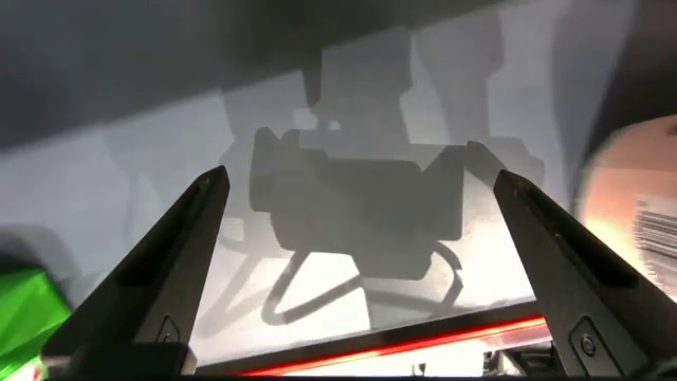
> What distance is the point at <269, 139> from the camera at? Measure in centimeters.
16.6 cm
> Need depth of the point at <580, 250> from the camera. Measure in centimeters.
9.0 cm
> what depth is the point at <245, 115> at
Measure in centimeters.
16.6 cm
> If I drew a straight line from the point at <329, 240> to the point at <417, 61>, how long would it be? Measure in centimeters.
9.1 cm
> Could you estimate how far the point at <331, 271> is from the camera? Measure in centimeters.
16.7 cm
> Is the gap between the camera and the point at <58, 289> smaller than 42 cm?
yep
